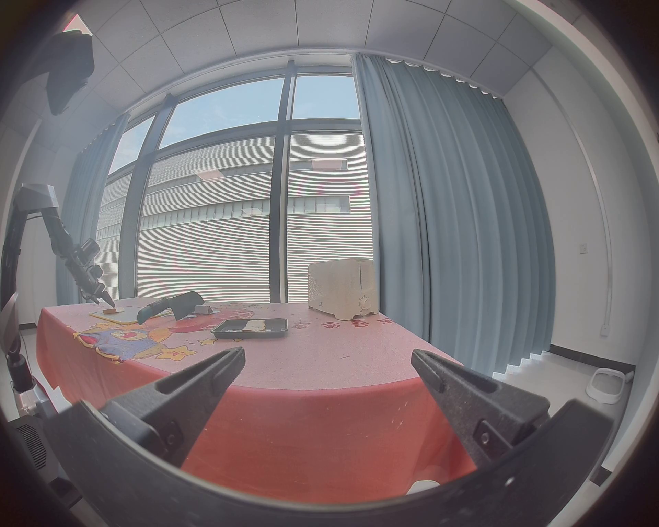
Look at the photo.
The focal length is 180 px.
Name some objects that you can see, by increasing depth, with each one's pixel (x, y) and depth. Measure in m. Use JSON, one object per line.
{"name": "black plastic object", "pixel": [230, 328], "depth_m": 0.363}
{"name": "white toaster", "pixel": [344, 289], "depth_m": 0.464}

